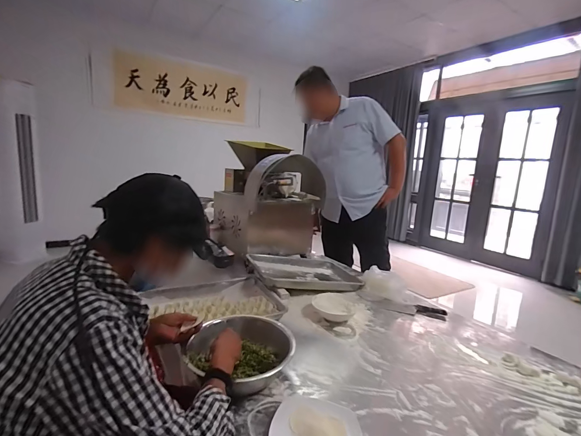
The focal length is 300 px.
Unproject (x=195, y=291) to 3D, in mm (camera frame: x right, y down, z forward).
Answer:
(-387, 294, 1216)

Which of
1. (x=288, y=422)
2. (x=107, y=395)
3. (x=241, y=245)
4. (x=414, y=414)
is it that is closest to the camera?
(x=107, y=395)

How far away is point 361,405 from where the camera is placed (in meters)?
0.702

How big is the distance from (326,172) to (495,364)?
1180 millimetres

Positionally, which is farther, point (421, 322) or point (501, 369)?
point (421, 322)

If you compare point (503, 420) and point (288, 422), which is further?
point (503, 420)

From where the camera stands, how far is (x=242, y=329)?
86.6 centimetres

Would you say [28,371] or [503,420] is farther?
[503,420]

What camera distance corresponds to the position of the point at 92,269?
1.567 ft

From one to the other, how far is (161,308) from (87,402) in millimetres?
675

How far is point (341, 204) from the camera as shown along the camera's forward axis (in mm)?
1746

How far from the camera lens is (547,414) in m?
0.719

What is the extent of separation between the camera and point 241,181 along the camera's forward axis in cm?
171.8

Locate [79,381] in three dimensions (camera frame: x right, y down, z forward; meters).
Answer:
(-0.277, 0.214, 0.391)

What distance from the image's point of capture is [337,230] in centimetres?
196.5

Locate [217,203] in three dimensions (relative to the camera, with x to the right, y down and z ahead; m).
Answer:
(-0.427, -0.092, 1.738)

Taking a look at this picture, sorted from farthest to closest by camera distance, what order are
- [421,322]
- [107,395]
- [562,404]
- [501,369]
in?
[421,322], [501,369], [562,404], [107,395]

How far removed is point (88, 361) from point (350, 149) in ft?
5.077

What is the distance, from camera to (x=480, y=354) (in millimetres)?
949

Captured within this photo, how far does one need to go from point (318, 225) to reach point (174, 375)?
1150mm

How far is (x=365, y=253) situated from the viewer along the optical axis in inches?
75.08

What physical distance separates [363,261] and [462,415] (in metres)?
1.226

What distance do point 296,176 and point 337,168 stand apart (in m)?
0.294
